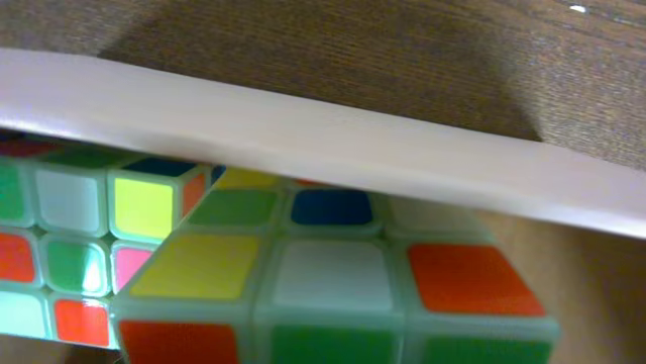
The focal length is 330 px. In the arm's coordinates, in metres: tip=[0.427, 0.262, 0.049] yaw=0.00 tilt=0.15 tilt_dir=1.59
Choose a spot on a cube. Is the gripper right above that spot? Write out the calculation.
Cube: pixel (478, 322)
Going straight down, the gripper lands at: (320, 224)
Offset right in the image ≈ 0.025 m
Offset up in the image ≈ 0.024 m, ignoring height (the point only appears below the landing spot because of the viewpoint)
Image right, in the arm's axes = (cos(yaw), sin(yaw)) = (cos(0.00), sin(0.00)) = (1.000, 0.000)
Image up, in the arm's axes = (-sin(yaw), cos(yaw)) = (0.000, 1.000)
Move = offset right · image right + offset up · image up = 0.025 · (1.000, 0.000) + 0.024 · (0.000, 1.000) = (0.025, 0.024) m
Goal = tip + move = (0.427, 0.262) + (0.025, 0.024) = (0.452, 0.286) m
Distance to move = √(0.025² + 0.024²) = 0.035 m
Lined up (within 0.02 m)? 0.035 ≥ 0.02, so no
